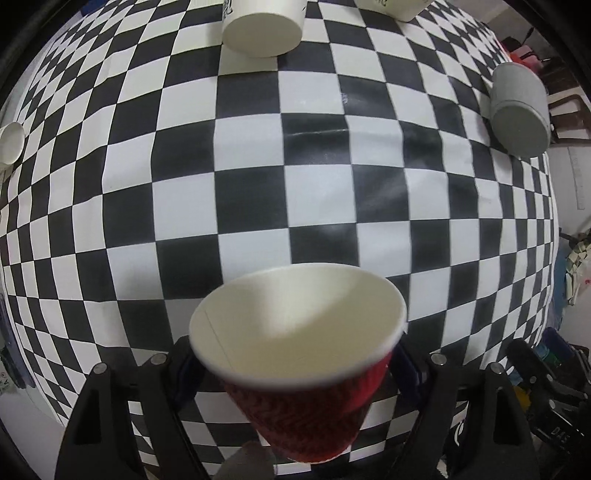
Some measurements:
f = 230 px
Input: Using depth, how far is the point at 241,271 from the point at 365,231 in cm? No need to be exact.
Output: 8 cm
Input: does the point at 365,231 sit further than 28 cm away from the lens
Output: Nope
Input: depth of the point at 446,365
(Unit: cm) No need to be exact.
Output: 7 cm
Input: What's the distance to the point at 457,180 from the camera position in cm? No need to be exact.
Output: 15 cm
